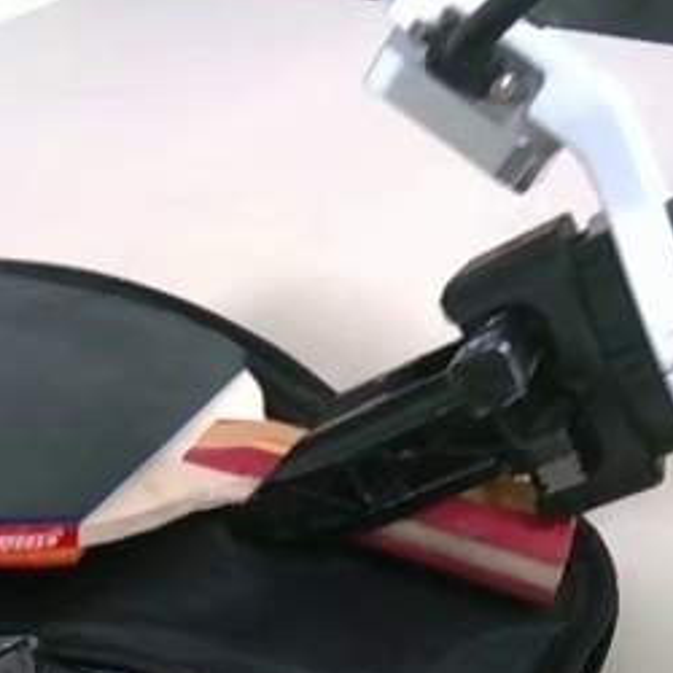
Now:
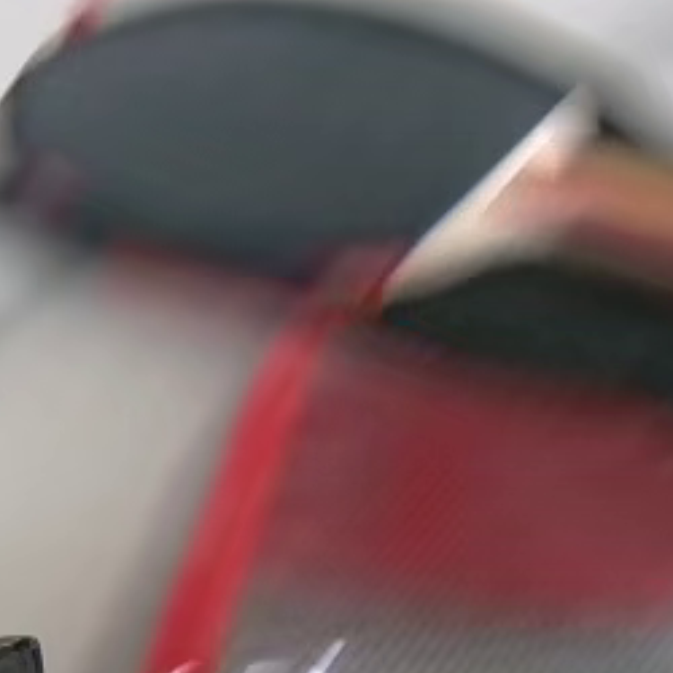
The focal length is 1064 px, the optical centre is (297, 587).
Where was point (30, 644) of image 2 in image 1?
on the gripper
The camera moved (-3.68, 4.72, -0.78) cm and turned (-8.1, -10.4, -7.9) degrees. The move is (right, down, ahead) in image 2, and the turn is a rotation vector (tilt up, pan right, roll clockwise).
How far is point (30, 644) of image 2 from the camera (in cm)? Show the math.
In image 1: it moves with the camera, so can't triangulate
Estimated depth ≈ 10.2 cm
